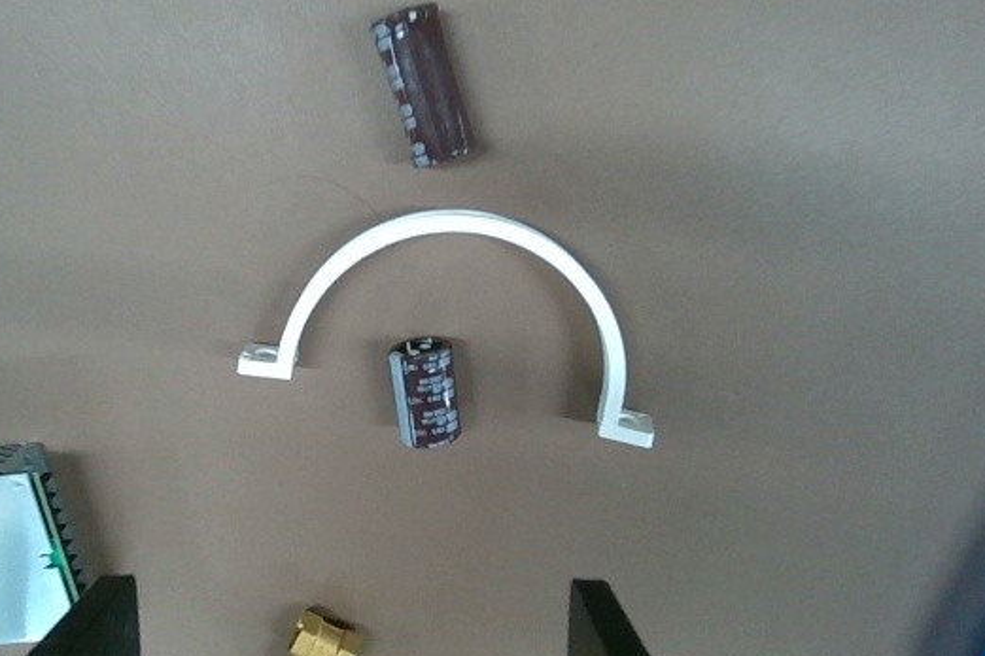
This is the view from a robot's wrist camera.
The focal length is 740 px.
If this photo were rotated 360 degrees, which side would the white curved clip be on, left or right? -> Left.
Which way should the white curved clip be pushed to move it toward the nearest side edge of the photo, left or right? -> Left.
